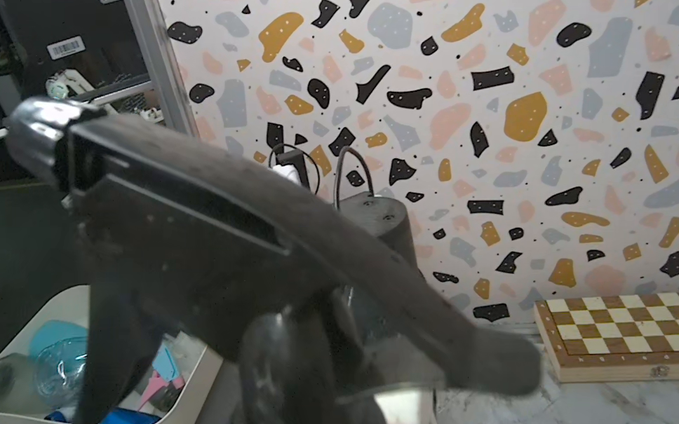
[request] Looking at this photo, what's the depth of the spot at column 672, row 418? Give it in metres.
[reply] 0.611 m
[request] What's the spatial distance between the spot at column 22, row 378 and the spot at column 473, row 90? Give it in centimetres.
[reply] 79.3 cm
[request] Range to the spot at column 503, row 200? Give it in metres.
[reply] 0.720 m
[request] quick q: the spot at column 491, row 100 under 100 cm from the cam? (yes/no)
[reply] yes
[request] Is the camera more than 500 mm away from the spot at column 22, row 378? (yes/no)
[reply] yes
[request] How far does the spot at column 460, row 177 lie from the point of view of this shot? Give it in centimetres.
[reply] 70.9 cm
